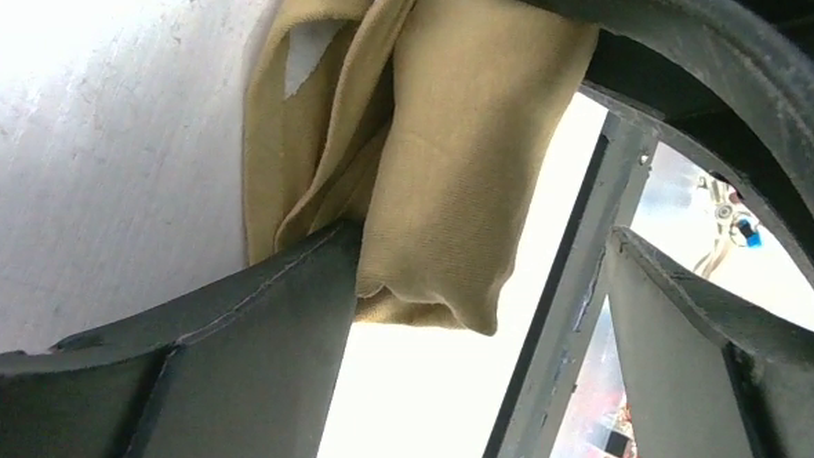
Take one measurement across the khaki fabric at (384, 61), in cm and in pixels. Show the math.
True size ≈ 5.6 cm
Edges: (273, 23), (558, 121)
Size in the image = √((558 - 273)² + (121 - 23)²) = 301 px
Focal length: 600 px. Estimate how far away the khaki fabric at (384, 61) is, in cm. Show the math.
Distance from the camera = focal length · true size / size in the image = 600 · 5.6 / 301 = 11.2 cm
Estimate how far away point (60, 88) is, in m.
0.083
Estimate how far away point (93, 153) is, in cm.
9.0
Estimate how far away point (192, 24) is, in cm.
9.8
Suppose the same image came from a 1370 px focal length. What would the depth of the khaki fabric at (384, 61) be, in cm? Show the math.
Distance from the camera = focal length · true size / size in the image = 1370 · 5.6 / 301 = 25.5 cm
